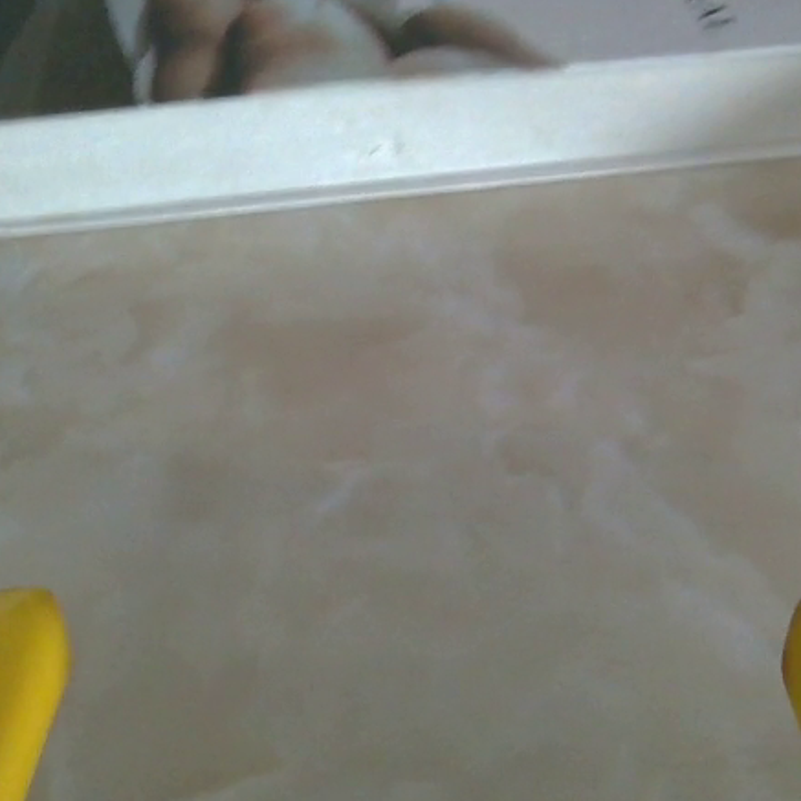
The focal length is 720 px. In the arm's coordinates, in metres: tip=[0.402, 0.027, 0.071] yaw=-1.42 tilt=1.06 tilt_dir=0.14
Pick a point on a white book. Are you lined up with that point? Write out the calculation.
White book: at (395, 151)
Spot straight below the gripper: (416, 710)
Gap right in the image ≈ -0.008 m
Gap up in the image ≈ 0.142 m
Image right, in the arm's axes = (cos(yaw), sin(yaw)) = (cos(-1.42), sin(-1.42)) = (0.150, -0.989)
Image up, in the arm's axes = (-sin(yaw), cos(yaw)) = (0.989, 0.150)
Move = gap right × image right + gap up × image up = -0.008 × (0.150, -0.989) + 0.142 × (0.989, 0.150) = (0.139, 0.029) m
Goal = tip + move = (0.402, 0.027) + (0.139, 0.029) = (0.541, 0.056) m
Distance to move = √(0.139² + 0.029²) = 0.142 m
Lined up (within 0.02 m)? 0.142 ≥ 0.02, so no
